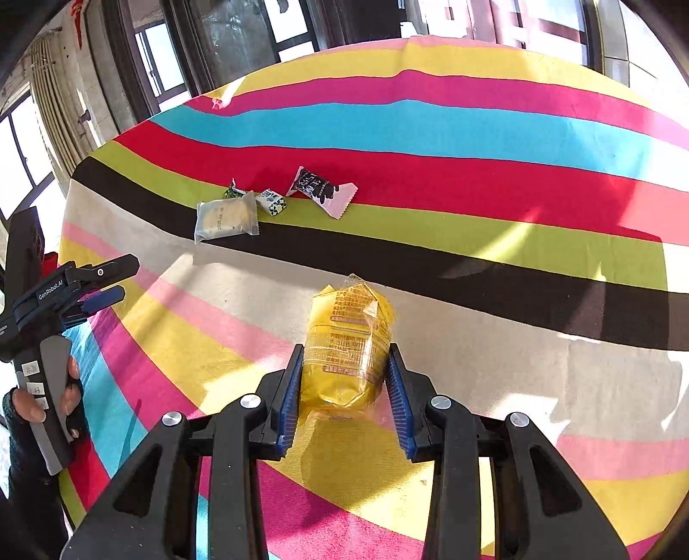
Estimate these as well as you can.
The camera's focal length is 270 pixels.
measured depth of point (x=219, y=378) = 5.9 inches
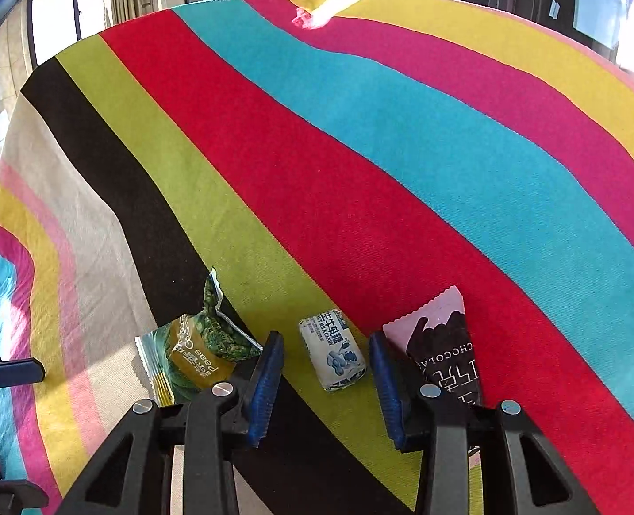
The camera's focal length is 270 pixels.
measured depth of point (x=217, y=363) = 4.1 inches
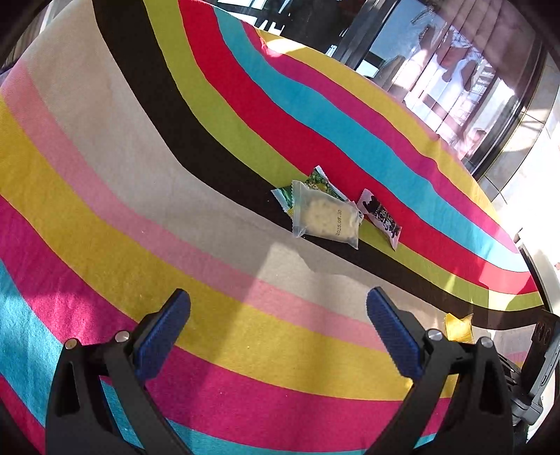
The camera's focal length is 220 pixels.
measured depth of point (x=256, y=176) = 8.4 inches
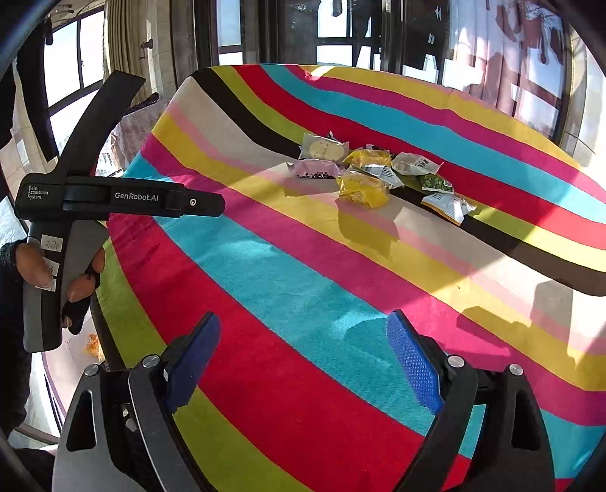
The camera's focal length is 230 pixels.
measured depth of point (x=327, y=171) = 12.2 inches
